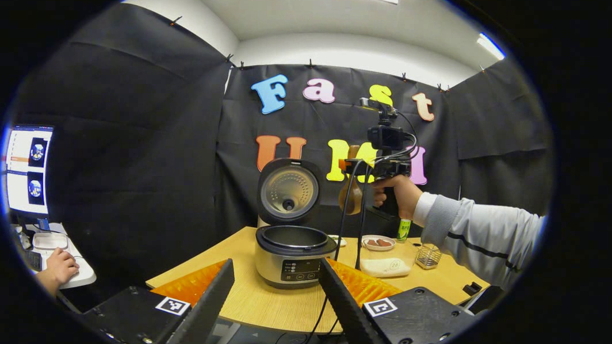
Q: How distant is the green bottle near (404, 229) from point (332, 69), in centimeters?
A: approximately 131.1 cm
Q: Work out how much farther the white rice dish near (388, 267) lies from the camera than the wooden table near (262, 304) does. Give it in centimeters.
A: approximately 20.0 cm
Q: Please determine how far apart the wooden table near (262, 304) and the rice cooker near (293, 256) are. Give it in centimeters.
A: approximately 15.8 cm
